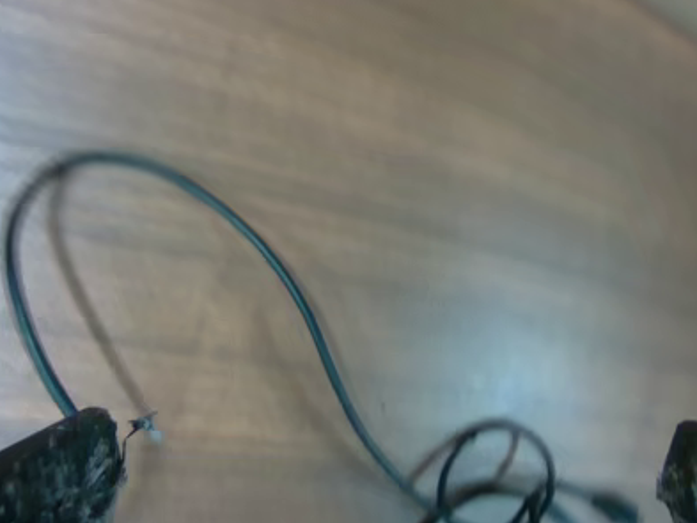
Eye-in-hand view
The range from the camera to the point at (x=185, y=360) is 0.334 meters.
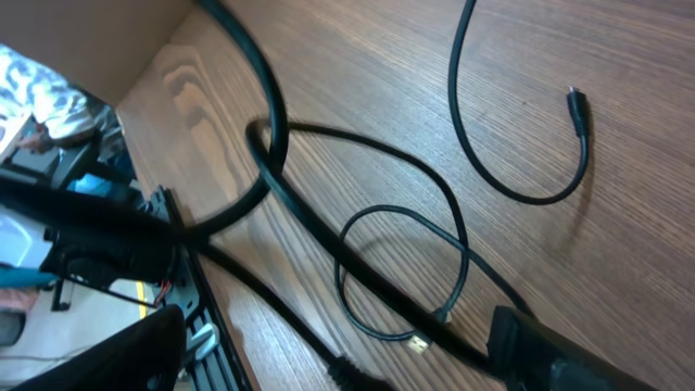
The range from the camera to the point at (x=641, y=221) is 0.245 meters.
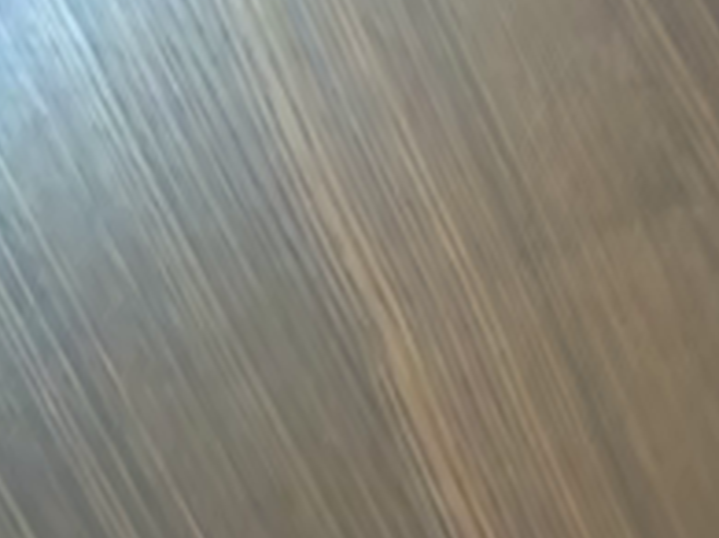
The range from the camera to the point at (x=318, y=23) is 0.320 meters.
